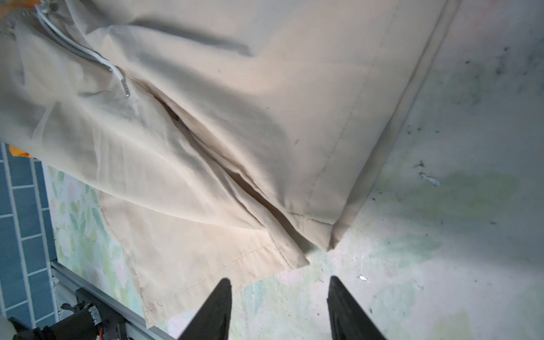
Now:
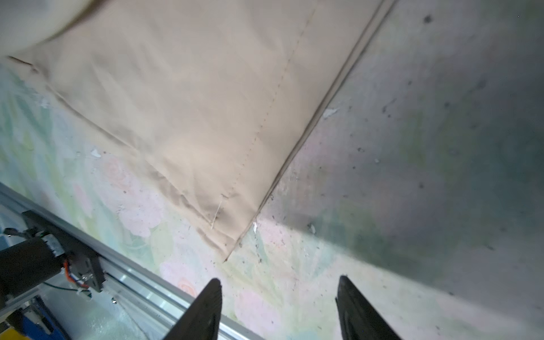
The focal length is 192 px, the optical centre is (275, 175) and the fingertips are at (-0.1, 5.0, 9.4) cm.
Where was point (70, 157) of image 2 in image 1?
[118, 244]
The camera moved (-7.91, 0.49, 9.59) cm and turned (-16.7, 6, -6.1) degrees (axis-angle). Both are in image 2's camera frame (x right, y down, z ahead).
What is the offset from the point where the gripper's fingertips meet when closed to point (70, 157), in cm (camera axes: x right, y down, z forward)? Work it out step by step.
Same point in image 1: (118, 244)
Lens distortion: small, but non-square pixels can throw off triangulation
Depth: about 21.0 cm
Right of the camera = (x - centre x) * depth / focal length = (70 - 275) * 21.0 / 192 = -22.4 cm
Down from the camera = (y - centre y) * depth / focal length = (157 - 175) * 21.0 / 192 = -2.0 cm
Offset = (right, down, depth) - fingertips = (-22.4, -2.0, 21.0) - (-0.1, 5.0, 9.4) = (-22.3, -7.0, 11.6) cm
Between the fingers? no
